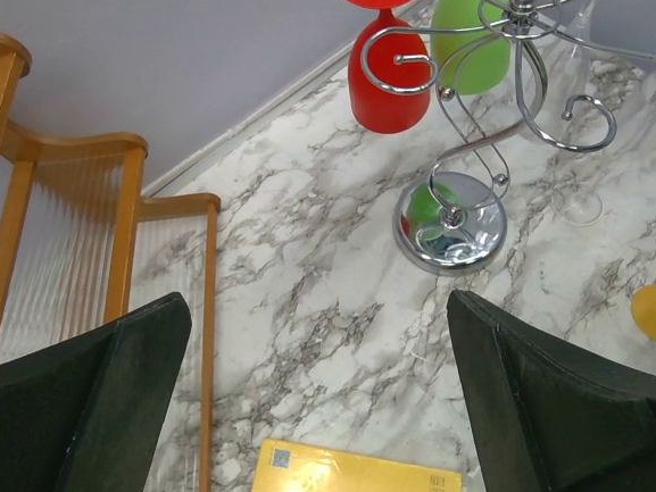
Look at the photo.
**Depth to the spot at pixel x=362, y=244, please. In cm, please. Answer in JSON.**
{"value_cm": 59.2}

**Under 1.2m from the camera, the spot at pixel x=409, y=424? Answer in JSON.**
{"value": true}

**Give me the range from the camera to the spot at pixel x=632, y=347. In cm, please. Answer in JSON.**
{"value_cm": 50.6}

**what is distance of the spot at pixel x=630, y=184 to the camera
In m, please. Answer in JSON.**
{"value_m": 0.592}

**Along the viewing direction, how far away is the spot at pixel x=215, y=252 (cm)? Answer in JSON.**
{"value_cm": 59.1}

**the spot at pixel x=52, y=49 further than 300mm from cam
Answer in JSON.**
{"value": true}

